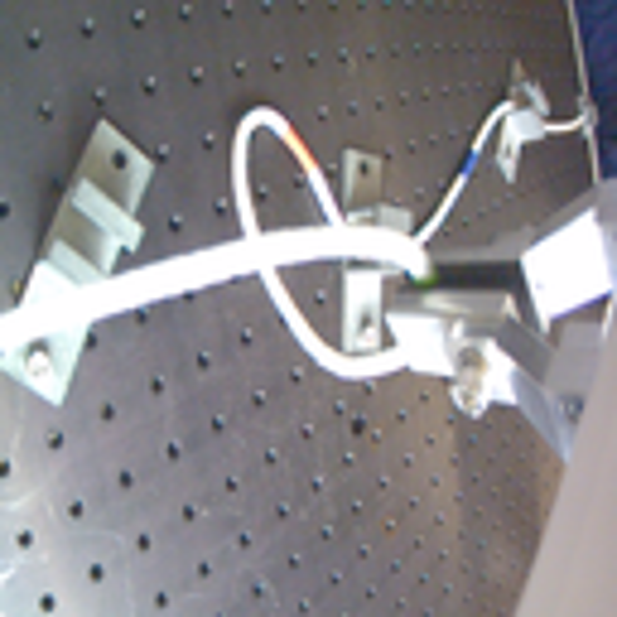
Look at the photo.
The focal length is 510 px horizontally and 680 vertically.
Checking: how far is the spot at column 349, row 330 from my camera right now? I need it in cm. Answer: It's about 29.1 centimetres away.
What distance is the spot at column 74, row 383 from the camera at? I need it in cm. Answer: 19.8 centimetres.
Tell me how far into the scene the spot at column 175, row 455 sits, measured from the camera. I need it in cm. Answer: Looks like 22.9 centimetres.
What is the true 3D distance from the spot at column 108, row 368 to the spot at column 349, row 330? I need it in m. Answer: About 0.139 metres.
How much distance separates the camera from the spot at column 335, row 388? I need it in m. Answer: Around 0.288 metres.
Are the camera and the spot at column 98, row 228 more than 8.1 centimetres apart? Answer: yes
